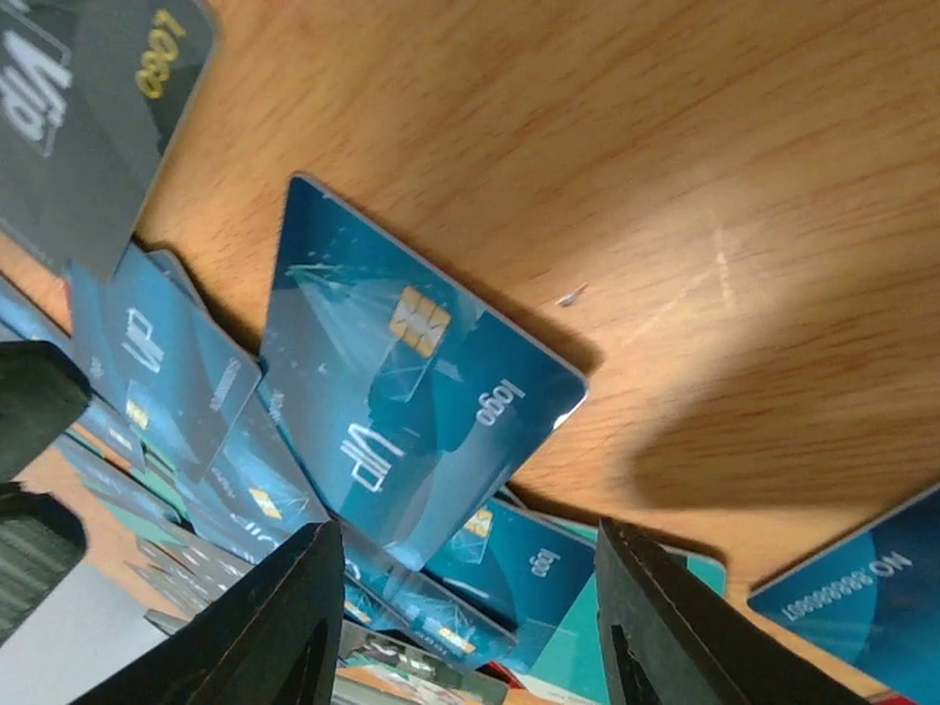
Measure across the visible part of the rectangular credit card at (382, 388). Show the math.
Physical span ~ 5.5 cm
Opposite edges: (269, 305), (506, 479)
Span in pixels = sqrt((506 - 269)**2 + (479 - 305)**2) = 294 px
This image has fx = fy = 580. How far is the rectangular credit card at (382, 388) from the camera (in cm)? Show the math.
Depth = focal length * physical span / span in pixels = 580 * 5.5 / 294 = 10.9 cm
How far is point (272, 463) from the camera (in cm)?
14.6
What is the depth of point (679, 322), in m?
0.073
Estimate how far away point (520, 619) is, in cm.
14.3
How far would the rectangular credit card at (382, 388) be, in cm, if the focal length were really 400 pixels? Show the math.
Depth = focal length * physical span / span in pixels = 400 * 5.5 / 294 = 7.5 cm
